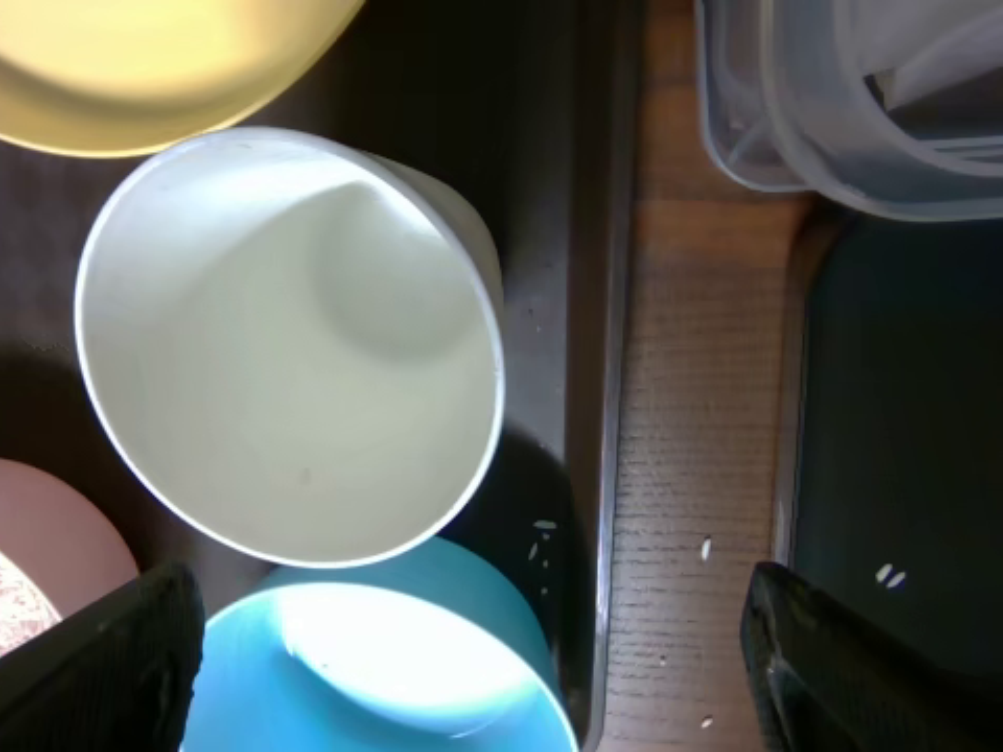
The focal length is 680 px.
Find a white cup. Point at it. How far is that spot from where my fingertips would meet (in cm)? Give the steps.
Where the fingertips would meet: at (462, 622), depth: about 9.5 cm
White cup: at (291, 283), depth: about 18.1 cm
Forward = object depth - fingertip depth = 18.1 - 9.5 = 8.6 cm
Right of the fingertips: about -4.6 cm
Down from the fingertips: about -5.9 cm
Distance = sqrt(forward^2 + right^2 + down^2) = sqrt(8.6^2 + (-4.6)^2 + (-5.9)^2) = 11.4 cm
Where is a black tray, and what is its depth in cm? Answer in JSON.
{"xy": [477, 86], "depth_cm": 17.2}
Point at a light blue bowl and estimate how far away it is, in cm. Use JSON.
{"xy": [379, 656], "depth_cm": 23.6}
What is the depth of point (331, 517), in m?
0.134
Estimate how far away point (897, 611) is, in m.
0.200
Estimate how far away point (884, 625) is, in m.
0.203
